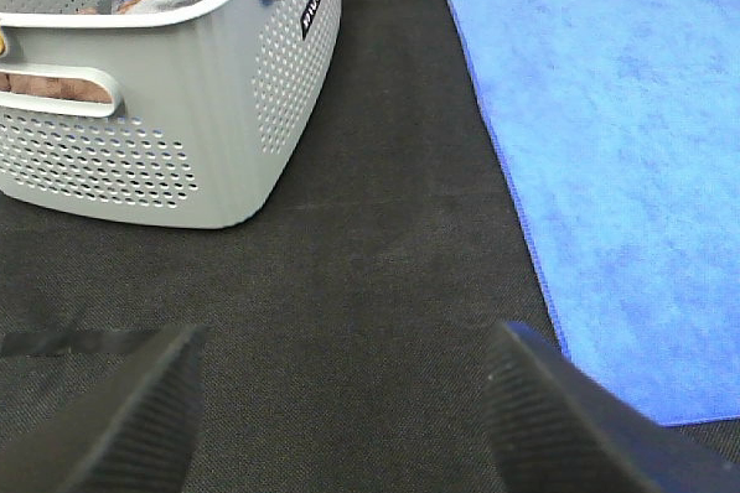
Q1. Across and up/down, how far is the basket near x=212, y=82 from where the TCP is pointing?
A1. 2.8 inches left; 0.5 inches up

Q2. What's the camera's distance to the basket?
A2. 14.1 inches

